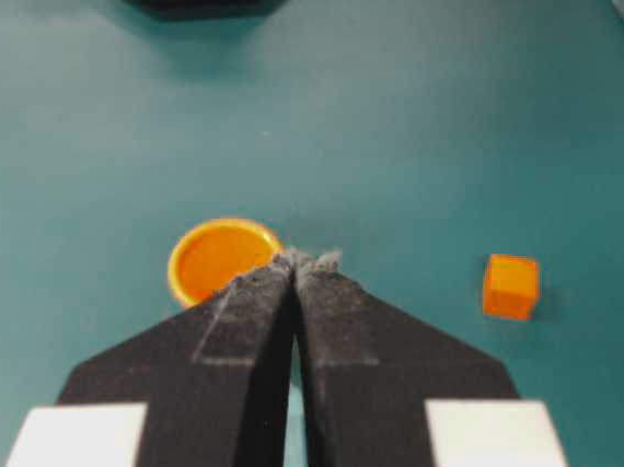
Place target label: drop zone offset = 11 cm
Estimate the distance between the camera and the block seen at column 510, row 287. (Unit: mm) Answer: approximately 406 mm
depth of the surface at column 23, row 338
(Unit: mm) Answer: approximately 401 mm
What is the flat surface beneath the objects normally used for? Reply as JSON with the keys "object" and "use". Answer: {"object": "table", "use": "holding things at a convenient working height"}
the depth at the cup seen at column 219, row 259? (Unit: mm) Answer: approximately 385 mm
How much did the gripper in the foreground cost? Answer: Can't tell from the photo
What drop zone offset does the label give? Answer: 11 cm
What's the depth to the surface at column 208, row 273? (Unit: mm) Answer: approximately 385 mm
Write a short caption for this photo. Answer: Robot gripper above a teal tabletop
